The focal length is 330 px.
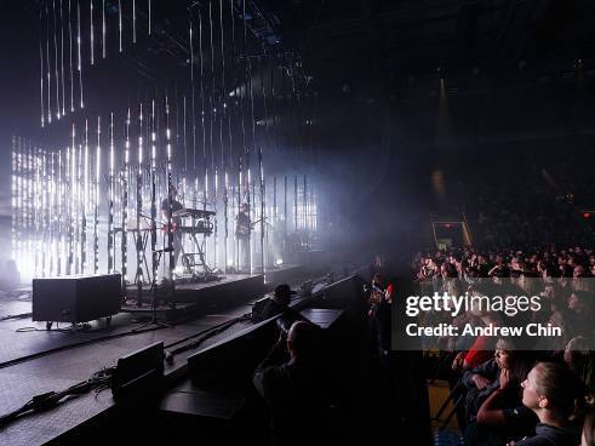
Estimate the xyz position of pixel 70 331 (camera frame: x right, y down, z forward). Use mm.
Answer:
(-2536, 1228, 3935)

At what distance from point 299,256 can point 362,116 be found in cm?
750

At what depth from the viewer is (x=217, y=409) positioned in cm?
217

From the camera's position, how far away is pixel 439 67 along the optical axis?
13.3m

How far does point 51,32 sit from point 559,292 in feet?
29.1

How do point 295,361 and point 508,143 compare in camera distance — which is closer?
point 295,361

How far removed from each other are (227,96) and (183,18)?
7.13 ft

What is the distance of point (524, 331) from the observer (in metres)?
2.60

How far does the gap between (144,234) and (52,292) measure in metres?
3.37

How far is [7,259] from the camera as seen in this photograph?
8.49m

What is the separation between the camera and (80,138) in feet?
25.8

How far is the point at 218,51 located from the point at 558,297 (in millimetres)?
8645

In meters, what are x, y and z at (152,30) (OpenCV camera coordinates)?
(-2.83, -3.77, 6.78)

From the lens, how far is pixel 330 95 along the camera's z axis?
14569mm

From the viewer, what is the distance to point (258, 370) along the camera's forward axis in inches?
91.2

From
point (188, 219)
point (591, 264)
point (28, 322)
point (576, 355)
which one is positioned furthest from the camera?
point (188, 219)

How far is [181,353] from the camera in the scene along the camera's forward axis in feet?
10.1

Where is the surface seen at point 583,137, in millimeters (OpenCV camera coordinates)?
(14178, -4226, 15194)

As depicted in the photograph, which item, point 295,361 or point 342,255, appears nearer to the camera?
point 295,361

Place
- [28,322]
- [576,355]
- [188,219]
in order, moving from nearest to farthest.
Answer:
[576,355] → [28,322] → [188,219]

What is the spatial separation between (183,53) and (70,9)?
2.42m

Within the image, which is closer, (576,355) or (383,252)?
(576,355)

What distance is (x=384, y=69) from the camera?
41.5ft
